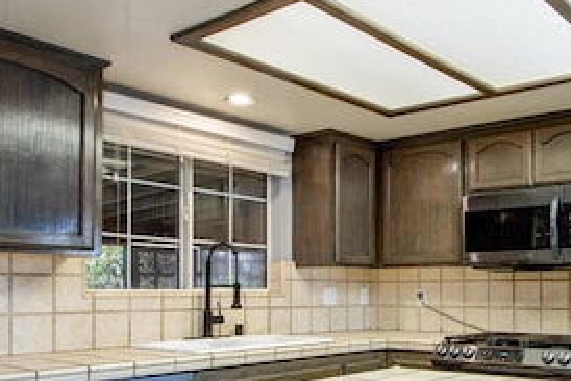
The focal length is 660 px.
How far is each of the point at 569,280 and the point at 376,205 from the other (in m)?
1.25

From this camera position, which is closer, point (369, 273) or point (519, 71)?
point (519, 71)

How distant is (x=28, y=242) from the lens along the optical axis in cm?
265

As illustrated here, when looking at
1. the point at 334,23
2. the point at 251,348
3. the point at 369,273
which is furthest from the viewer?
the point at 369,273

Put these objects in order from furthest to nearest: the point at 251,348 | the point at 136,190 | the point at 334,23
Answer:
1. the point at 136,190
2. the point at 251,348
3. the point at 334,23

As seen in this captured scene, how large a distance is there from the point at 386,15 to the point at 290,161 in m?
1.87

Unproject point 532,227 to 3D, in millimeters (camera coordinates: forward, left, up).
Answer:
(3189, -1241, -180)

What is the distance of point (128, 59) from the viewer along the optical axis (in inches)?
114

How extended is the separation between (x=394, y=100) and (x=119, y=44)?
3.95ft

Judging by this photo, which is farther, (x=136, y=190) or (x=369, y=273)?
(x=369, y=273)

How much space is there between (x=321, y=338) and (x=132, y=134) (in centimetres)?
137

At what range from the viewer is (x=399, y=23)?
2.29m

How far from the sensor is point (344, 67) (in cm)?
276

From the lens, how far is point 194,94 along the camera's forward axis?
333 centimetres

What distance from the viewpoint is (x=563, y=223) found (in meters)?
3.08

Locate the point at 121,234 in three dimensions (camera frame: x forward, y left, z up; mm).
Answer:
(3352, 748, -223)

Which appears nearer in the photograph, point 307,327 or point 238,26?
point 238,26

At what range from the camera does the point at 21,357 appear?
2.76 meters

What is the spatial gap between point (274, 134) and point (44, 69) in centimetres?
142

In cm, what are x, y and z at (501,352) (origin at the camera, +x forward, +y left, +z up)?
(298, -102, -77)

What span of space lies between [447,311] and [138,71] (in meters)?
2.20

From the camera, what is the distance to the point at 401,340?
3453 mm

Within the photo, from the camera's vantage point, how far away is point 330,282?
13.6 ft
